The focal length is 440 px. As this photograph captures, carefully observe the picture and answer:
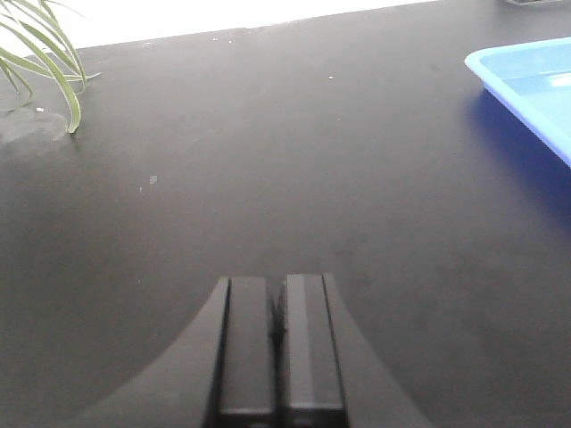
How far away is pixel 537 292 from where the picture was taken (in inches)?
9.88

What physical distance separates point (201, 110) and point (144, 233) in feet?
0.727

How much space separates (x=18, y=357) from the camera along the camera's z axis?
0.264m

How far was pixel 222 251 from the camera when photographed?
0.315 m

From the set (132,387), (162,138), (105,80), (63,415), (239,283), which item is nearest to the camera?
(132,387)

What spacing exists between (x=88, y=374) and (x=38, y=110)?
456mm

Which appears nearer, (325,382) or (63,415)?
(325,382)

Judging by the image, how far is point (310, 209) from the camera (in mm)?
340

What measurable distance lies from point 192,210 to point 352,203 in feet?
0.427

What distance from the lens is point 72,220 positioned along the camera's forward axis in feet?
1.218

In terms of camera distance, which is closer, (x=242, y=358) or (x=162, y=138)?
(x=242, y=358)

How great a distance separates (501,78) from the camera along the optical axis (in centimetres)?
46.8

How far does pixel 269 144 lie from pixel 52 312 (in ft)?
0.779

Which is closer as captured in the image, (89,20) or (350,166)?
(350,166)

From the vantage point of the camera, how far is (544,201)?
30.9 cm

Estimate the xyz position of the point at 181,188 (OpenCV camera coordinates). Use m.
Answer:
(-0.085, -0.006, 0.389)

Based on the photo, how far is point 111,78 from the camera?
2.160ft

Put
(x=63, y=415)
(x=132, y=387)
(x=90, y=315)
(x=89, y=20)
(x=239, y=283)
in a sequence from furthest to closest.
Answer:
(x=89, y=20), (x=90, y=315), (x=63, y=415), (x=239, y=283), (x=132, y=387)

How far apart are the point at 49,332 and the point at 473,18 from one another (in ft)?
2.242

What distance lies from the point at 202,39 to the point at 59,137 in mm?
343

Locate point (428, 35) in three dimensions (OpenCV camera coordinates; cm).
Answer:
(21.4, -22.7, 62.4)

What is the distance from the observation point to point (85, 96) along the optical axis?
23.97 inches

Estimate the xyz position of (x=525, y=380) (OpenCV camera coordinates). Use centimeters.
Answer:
(11.9, 8.9, 21.1)
